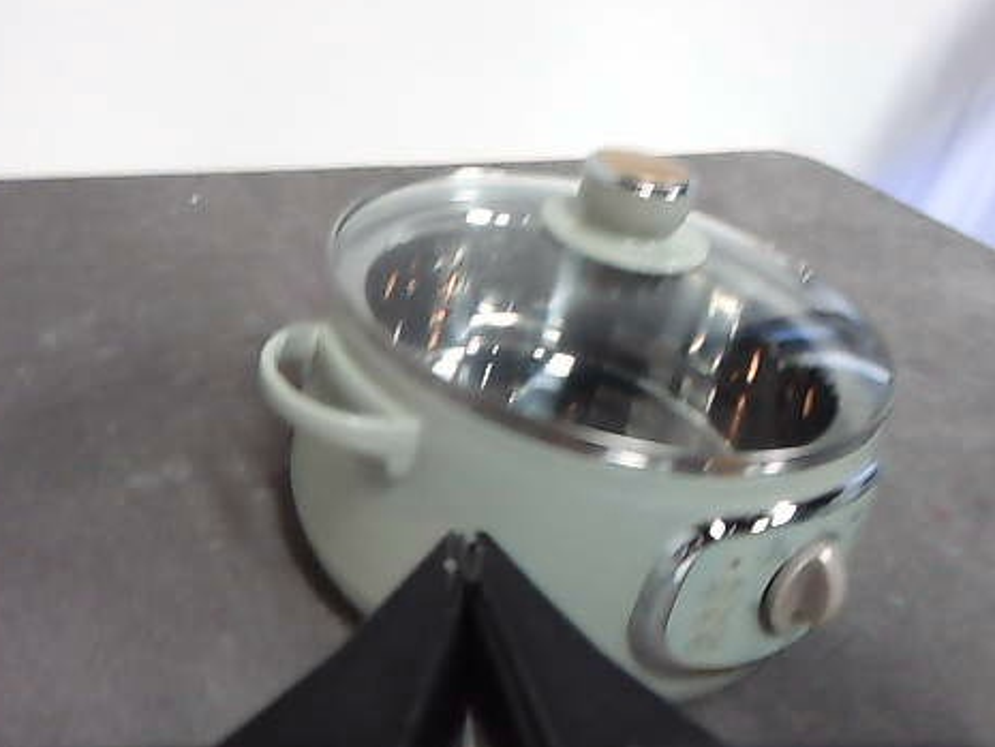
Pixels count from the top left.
To make the centring error on the knob at [807, 587] worse, should the camera be rotated right or left?
Answer: Left.
Would a person facing the camera need to reach to their left to get the knob at [807, 587]?
Answer: Yes.
